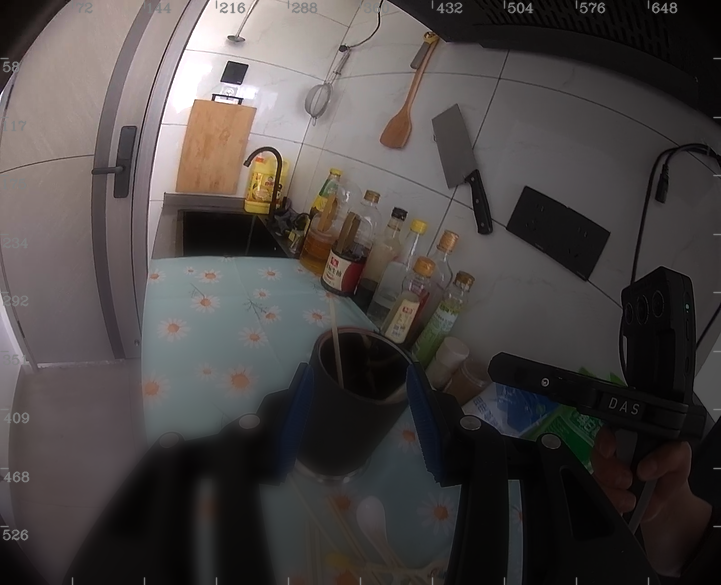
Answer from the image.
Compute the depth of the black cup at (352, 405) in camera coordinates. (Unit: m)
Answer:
approximately 0.212 m
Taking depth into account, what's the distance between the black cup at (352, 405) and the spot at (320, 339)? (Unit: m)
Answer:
approximately 0.072 m
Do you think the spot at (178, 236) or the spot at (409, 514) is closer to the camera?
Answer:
the spot at (409, 514)
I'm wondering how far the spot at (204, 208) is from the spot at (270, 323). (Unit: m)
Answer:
approximately 0.696 m
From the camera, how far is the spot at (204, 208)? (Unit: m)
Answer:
approximately 0.887 m
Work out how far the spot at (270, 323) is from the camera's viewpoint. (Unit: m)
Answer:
approximately 0.499 m
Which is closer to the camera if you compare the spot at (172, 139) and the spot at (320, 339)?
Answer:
the spot at (320, 339)
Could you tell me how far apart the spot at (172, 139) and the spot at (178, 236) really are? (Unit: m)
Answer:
approximately 0.431 m
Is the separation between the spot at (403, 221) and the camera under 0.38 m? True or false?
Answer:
false
